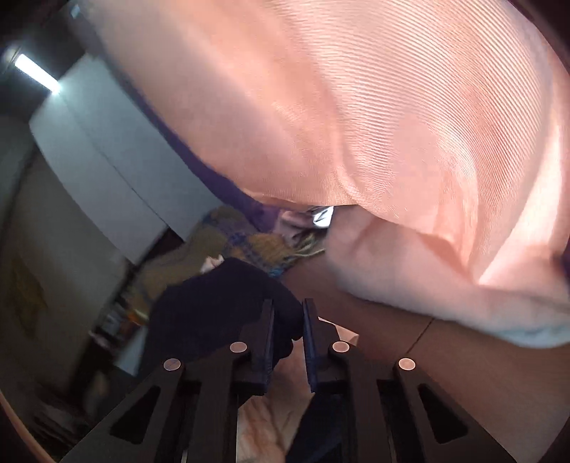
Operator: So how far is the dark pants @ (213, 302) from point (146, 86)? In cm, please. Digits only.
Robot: 19.2
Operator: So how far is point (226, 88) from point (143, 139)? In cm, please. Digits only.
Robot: 86.5
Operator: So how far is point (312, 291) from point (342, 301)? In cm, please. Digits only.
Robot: 6.3
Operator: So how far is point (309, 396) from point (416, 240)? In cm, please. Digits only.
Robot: 19.0
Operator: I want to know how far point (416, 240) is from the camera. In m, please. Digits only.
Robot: 0.210
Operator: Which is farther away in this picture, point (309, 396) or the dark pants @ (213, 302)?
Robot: dark pants @ (213, 302)
